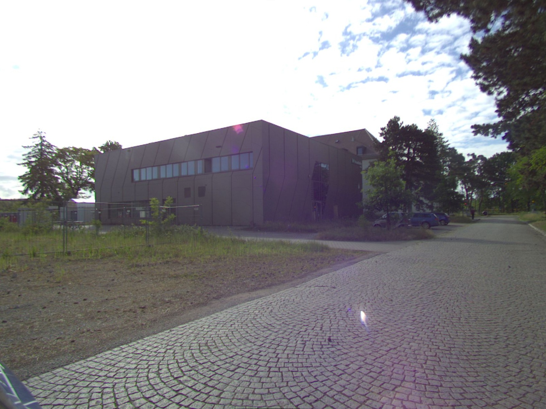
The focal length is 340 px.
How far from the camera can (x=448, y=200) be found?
49.2 m

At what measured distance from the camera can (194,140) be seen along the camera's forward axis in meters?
37.3

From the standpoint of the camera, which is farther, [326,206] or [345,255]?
[326,206]

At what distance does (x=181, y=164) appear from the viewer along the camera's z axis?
3914cm

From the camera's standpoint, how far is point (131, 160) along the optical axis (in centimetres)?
4408

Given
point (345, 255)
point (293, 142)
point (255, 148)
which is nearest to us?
point (345, 255)

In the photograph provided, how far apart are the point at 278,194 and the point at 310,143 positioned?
9494mm

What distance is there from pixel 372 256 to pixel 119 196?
136 feet

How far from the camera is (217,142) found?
3542 cm

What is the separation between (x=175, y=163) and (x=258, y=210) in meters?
13.0

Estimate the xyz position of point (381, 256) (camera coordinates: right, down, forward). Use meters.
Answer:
(3.66, 1.71, 11.47)

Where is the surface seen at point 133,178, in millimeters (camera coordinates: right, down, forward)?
(-18229, -3342, 44529)

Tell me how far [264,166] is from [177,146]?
12379 millimetres

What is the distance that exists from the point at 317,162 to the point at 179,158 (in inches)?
647

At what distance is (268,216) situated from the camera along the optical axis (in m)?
32.7

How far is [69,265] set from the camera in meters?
10.1

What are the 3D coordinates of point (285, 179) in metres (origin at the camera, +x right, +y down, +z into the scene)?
(1.30, -2.55, 35.48)

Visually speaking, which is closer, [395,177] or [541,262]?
[541,262]

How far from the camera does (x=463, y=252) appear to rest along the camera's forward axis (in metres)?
12.5

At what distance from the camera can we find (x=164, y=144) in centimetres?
4038

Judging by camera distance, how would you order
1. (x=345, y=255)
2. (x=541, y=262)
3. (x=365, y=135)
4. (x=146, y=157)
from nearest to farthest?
(x=541, y=262)
(x=345, y=255)
(x=146, y=157)
(x=365, y=135)

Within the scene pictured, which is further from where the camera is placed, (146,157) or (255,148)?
(146,157)

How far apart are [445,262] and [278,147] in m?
26.0
